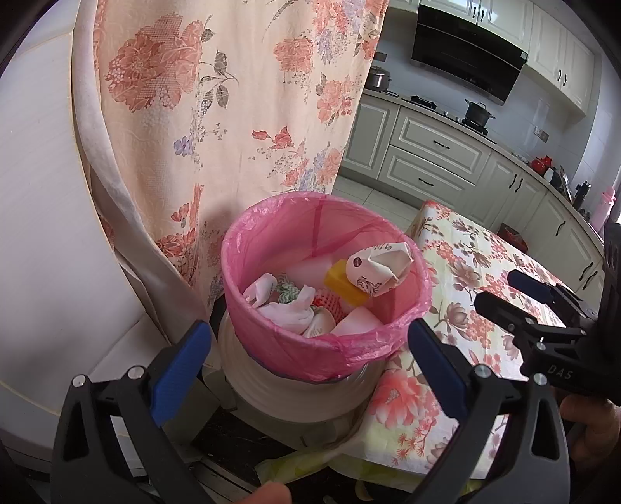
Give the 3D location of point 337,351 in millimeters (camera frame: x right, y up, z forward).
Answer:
(22, -76, 179)

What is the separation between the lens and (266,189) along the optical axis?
42.9 cm

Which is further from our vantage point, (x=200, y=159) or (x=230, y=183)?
(x=230, y=183)

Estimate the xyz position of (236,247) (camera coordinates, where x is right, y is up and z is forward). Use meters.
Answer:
(-0.085, 0.010, 0.275)

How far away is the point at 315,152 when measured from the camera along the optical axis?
541 mm

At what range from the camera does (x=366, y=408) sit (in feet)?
0.751

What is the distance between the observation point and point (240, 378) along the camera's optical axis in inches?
13.39

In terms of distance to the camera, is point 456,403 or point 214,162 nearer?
point 456,403

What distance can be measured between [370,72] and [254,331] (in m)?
1.972

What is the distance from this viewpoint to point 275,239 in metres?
0.367

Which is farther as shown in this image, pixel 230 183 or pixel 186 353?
pixel 230 183

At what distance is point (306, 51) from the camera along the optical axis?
0.278 metres

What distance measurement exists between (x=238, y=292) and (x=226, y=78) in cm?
25.1

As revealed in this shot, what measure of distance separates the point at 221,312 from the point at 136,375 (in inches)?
14.66

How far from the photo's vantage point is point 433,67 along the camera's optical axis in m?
1.390

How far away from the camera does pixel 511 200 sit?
1.318 meters

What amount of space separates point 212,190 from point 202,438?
0.756m

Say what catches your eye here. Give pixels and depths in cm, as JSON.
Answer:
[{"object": "bin", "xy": [307, 392], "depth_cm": 33.6}]
